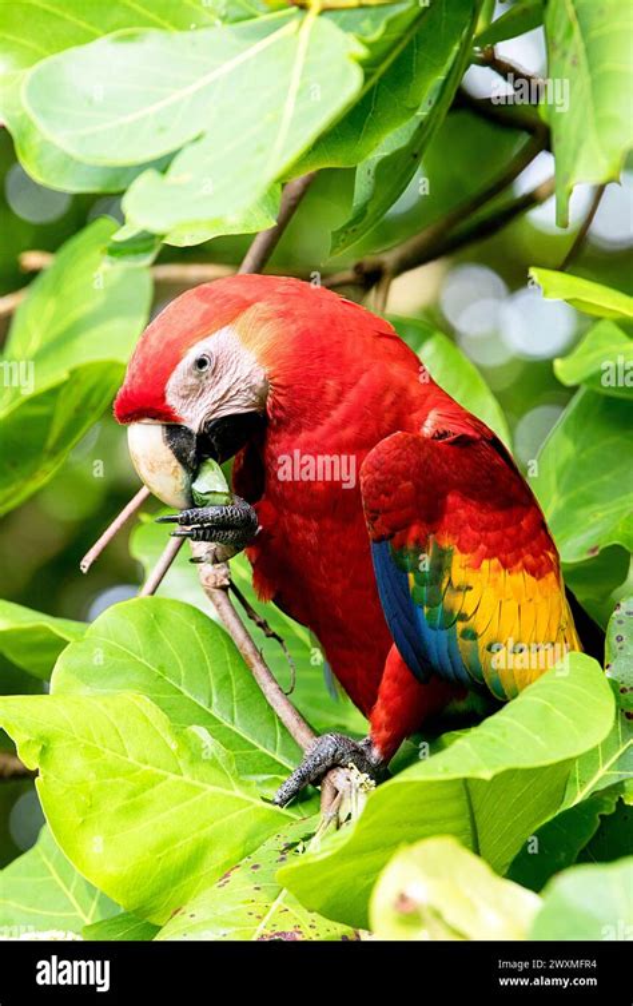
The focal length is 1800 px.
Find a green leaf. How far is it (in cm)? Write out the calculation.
Pixel: (466, 790)
Edges: (303, 902), (610, 691)
Span in pixels = √((610 − 303)² + (902 − 691)²) = 373 px
Actual span ≈ 20.6 cm
Depth = focal length × actual span / span in pixels = 1800 × 20.6 / 373 = 99.4 cm
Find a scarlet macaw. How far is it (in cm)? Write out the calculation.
Pixel: (371, 536)
Edges: (183, 295), (512, 696)
Span in pixels = √((512 − 183)² + (696 − 295)²) = 519 px
Actual span ≈ 37.8 cm
Depth = focal length × actual span / span in pixels = 1800 × 37.8 / 519 = 131.1 cm
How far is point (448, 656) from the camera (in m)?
1.311
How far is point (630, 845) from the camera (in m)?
1.176
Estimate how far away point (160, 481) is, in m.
1.273
